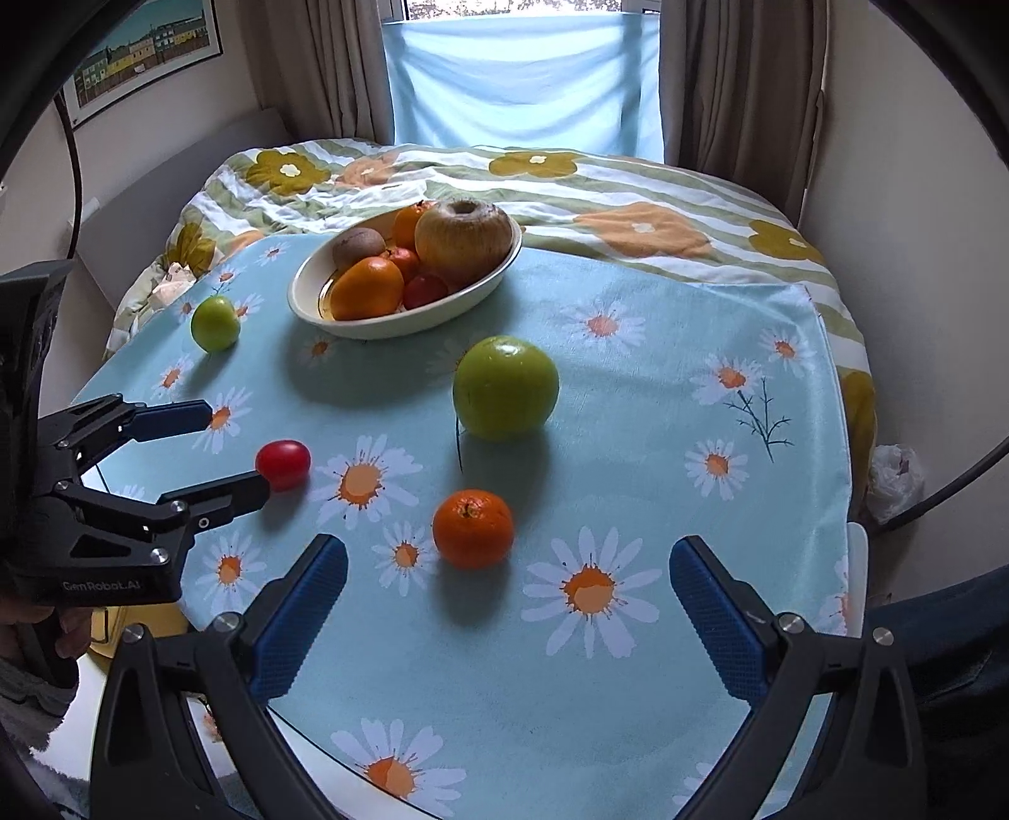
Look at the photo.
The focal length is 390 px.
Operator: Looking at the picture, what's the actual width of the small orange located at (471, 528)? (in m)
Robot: 0.035
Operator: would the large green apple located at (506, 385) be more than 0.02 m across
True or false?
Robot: true
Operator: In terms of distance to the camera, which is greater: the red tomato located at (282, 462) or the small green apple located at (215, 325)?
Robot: small green apple
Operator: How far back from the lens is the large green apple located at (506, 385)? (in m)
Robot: 0.178
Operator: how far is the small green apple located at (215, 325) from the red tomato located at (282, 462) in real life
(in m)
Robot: 0.187
